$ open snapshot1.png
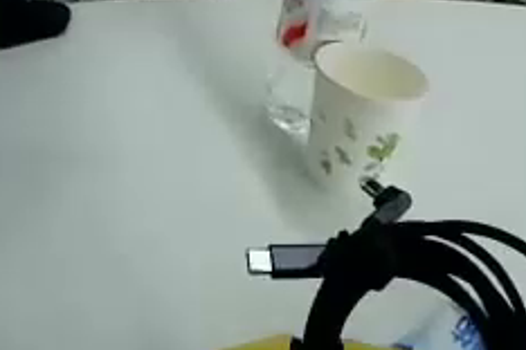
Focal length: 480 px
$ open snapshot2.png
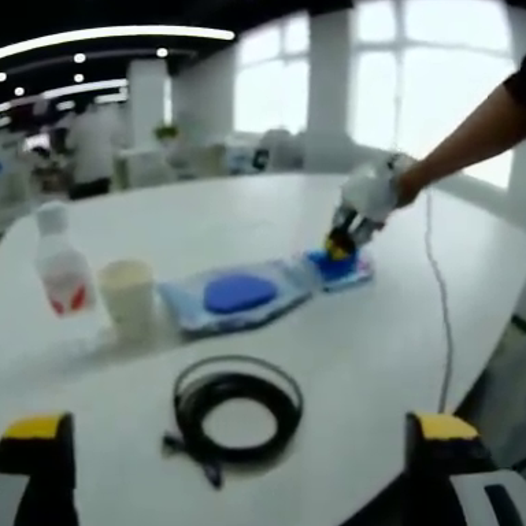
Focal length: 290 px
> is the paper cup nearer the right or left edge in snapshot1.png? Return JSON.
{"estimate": "right"}
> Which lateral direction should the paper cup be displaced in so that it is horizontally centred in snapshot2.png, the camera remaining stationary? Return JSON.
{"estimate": "right"}
